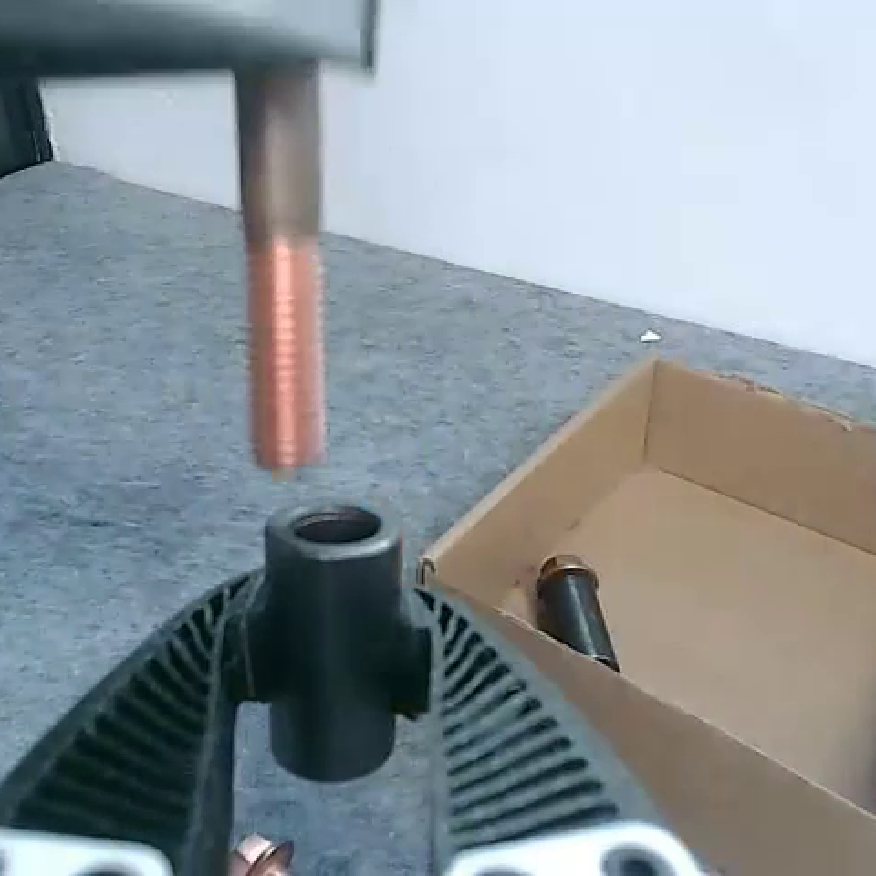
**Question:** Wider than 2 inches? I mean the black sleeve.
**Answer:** No.

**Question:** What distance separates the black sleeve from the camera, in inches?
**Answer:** About 4.2 inches.

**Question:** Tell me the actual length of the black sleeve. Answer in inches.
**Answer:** It comes to about 1.5 inches.

